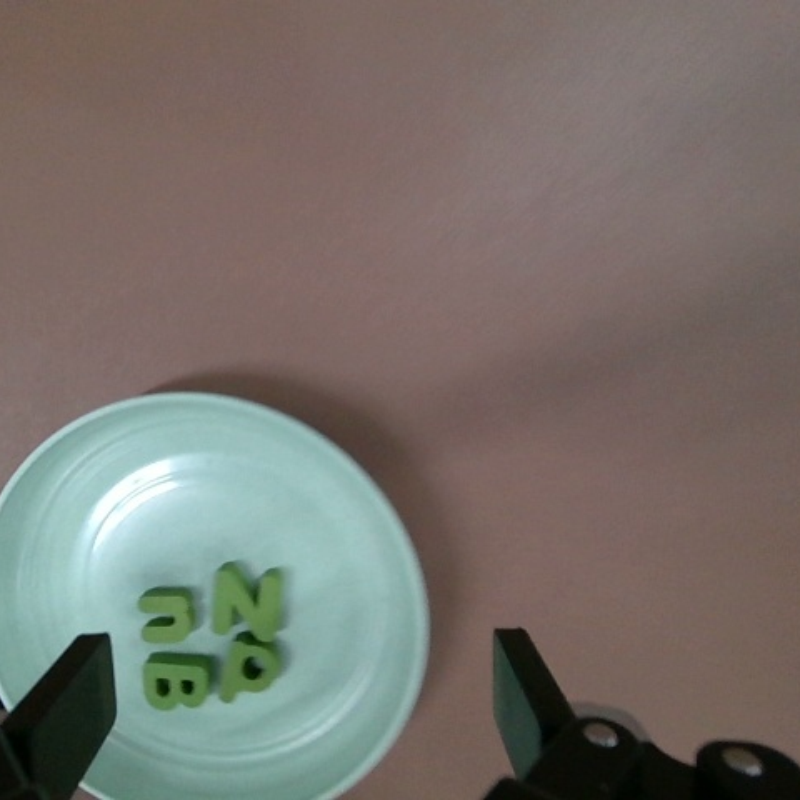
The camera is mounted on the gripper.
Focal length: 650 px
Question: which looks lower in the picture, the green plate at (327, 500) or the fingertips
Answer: the fingertips

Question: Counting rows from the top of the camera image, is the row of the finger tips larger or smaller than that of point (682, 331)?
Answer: larger

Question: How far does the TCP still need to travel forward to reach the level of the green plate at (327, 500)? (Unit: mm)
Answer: approximately 119 mm

